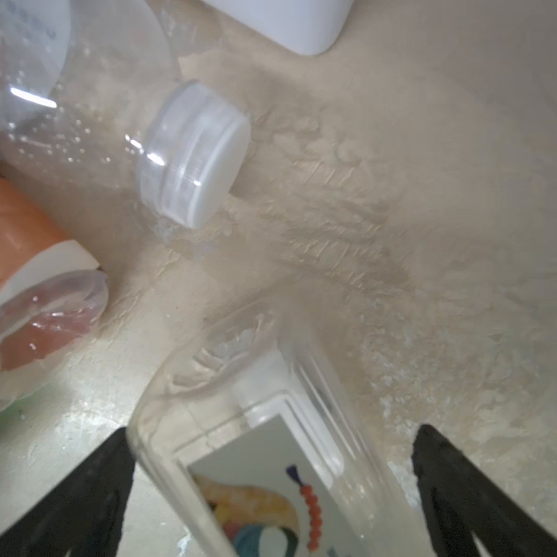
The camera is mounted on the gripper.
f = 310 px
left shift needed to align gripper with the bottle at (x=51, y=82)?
Yes

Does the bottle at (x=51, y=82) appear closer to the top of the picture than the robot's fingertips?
Yes.

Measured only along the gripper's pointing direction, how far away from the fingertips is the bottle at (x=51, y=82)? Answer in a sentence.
The along-axis distance from the fingertips to the bottle at (x=51, y=82) works out to 4.0 cm.

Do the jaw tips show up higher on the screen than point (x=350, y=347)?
No.

